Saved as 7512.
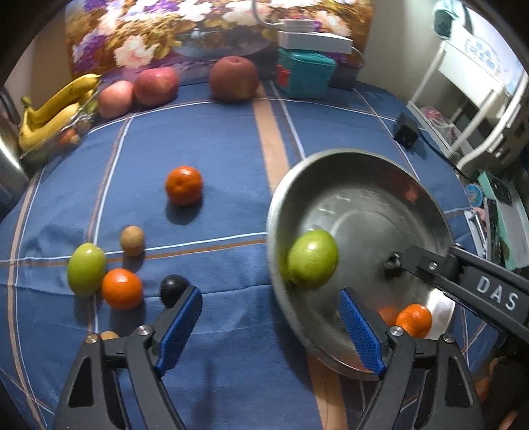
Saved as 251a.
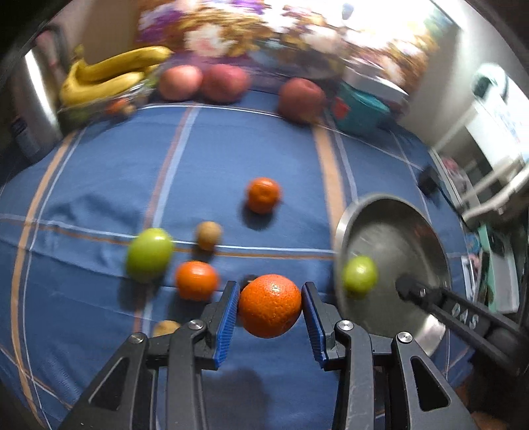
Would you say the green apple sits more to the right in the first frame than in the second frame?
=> Yes.
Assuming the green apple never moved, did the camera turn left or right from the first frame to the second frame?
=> Right.
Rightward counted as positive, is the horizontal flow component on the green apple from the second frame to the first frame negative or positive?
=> Positive.
